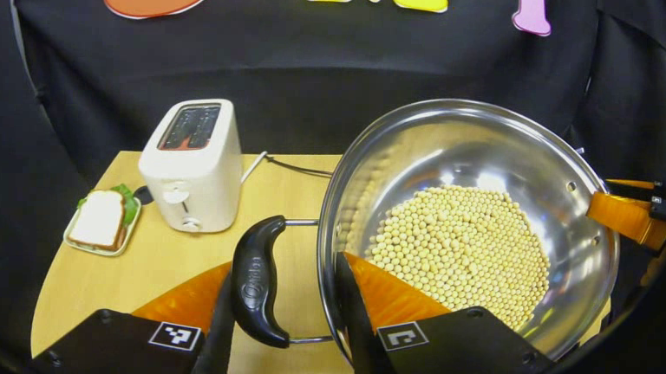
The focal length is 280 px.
**Question:** Out of pixel column 96, row 132 and pixel column 255, row 266, which one is the farther away?
**Answer:** Pixel column 96, row 132.

**Question:** How far from pixel column 358, row 89 is pixel column 96, row 132?
**Answer:** 673 mm.

**Question:** Guess how far pixel column 401, row 185 is from the lens.
**Answer:** 236 mm.

